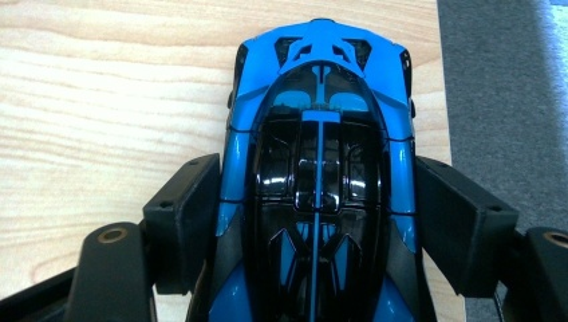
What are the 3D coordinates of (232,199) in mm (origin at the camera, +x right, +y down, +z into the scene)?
(-14, 11, 81)

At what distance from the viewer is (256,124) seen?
0.087 meters

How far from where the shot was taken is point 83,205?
0.399 ft

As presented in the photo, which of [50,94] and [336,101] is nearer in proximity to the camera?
[336,101]

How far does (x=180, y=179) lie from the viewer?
7.7 centimetres

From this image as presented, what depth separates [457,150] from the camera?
795 millimetres

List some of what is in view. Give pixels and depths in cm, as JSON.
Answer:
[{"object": "blue toy car", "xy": [318, 167], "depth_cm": 8.2}]

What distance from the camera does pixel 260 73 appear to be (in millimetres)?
91

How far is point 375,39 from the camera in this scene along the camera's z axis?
95 millimetres

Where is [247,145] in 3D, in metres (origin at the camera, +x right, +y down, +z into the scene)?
(-0.011, -0.004, 0.085)

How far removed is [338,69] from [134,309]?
79 millimetres

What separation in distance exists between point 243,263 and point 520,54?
1163mm

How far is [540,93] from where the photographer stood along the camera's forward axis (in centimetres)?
85.8

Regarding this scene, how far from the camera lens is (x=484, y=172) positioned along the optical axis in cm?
77.9

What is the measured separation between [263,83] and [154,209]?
49 mm

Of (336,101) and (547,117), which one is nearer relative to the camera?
(336,101)

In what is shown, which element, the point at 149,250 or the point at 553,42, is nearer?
the point at 149,250
